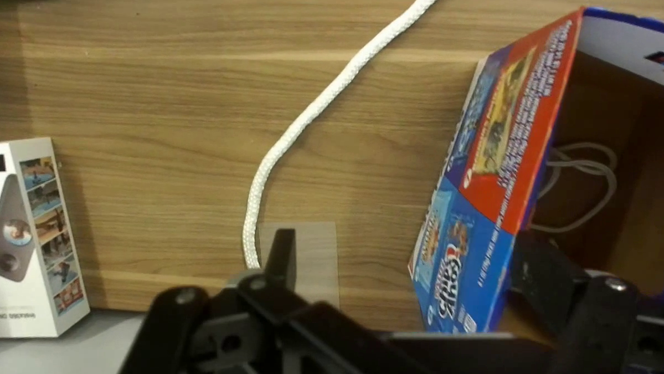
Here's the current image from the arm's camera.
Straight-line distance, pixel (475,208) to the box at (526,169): 65 mm.
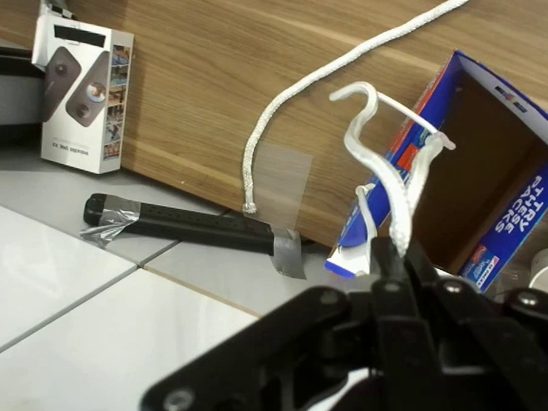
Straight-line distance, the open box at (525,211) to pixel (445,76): 170 mm.
